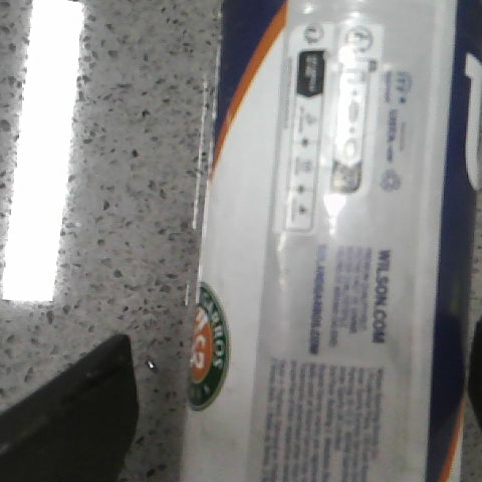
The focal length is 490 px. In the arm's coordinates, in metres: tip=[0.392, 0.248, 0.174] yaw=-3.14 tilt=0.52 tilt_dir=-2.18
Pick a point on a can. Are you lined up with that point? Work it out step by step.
Can: at (329, 338)
Spot straight below the gripper: (303, 364)
Gap right in the picture ~ -0.006 m, after correcting for the viewing angle (in raw pixels, the point is right of the landing spot)
Gap up in the picture ~ 0.010 m
Picture right, in the arm's axes = (cos(yaw), sin(yaw)) = (cos(-3.14), sin(-3.14)) = (-1.000, -0.002)
Picture up, in the arm's axes = (-sin(yaw), cos(yaw)) = (0.002, -1.000)
Move = gap right * picture right + gap up * picture up = -0.006 * (-1.000, -0.002) + 0.010 * (0.002, -1.000) = (0.006, -0.010) m
Goal = tip + move = (0.392, 0.248) + (0.006, -0.010) = (0.398, 0.238) m
Distance to move = sqrt(0.006**2 + (-0.010)**2) = 0.012 m
Lined up (within 0.02 m)? 0.012 < 0.02, so yes
